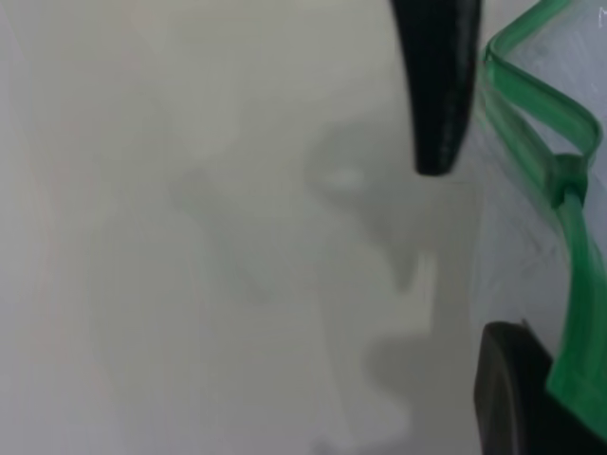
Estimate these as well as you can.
What's the extra depth of the surface at x=368, y=71 beyond the surface at x=327, y=417?
A. 2.5 cm B. 4.7 cm

B

Find which of the surface at x=375, y=138 and the surface at x=93, y=47 lies farther from the camera.
A. the surface at x=375, y=138 B. the surface at x=93, y=47

B

What depth does the camera see the surface at x=154, y=22 at?
A. 23.4 cm B. 38.6 cm C. 14.2 cm

B

How far is the surface at x=210, y=326 from me, looking through this camera?
A. 32.4 cm B. 141.5 cm C. 15.5 cm D. 67.8 cm

A

